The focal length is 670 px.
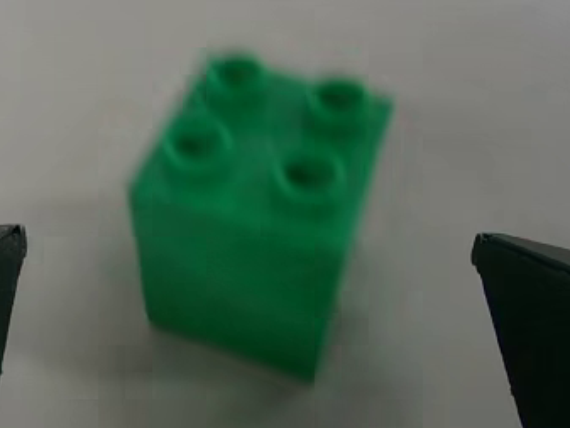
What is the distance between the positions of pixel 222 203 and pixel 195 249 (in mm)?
10

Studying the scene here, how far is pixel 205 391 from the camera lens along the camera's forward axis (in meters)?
0.113

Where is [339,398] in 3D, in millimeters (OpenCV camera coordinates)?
(9, 30, 112)

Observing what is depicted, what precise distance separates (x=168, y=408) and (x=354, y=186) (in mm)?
48

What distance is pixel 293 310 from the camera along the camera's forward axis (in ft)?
0.343

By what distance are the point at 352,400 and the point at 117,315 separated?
0.144ft

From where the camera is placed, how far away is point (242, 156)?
0.104m

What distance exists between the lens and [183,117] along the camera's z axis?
10.5 centimetres

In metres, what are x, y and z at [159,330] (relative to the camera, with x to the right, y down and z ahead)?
(-0.023, 0.021, 0.119)

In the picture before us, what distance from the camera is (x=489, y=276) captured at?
0.101 meters

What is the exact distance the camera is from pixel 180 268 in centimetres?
10.7

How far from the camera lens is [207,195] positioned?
9.8 cm

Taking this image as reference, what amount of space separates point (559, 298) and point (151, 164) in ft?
0.193

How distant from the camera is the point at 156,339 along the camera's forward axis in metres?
0.118

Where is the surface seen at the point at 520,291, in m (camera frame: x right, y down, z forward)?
(0.031, 0.010, 0.092)

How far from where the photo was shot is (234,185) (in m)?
0.099

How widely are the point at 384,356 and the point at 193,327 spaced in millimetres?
33

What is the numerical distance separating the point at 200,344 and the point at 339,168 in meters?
0.044
